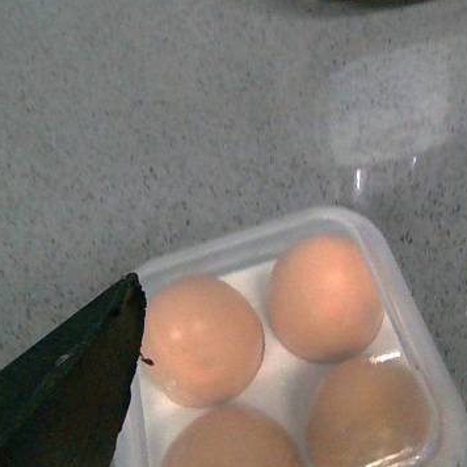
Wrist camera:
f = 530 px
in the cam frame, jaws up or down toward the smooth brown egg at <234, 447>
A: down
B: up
A: down
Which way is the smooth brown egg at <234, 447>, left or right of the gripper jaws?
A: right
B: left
B: left
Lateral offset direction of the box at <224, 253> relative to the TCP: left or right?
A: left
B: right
A: left
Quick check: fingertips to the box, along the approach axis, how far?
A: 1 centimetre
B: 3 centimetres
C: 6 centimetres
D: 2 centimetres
C: 6 centimetres
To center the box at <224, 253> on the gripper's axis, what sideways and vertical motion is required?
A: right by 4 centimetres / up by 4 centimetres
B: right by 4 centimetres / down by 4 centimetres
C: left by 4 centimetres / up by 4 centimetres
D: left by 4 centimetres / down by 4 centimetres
D: left by 4 centimetres / down by 4 centimetres
